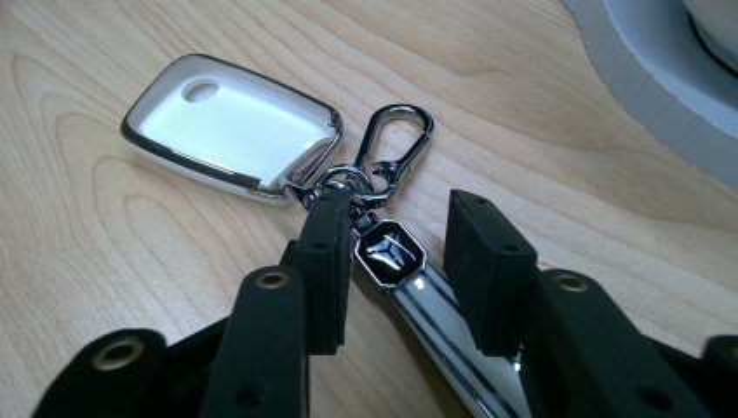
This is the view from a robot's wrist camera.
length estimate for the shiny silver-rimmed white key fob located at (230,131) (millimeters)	65
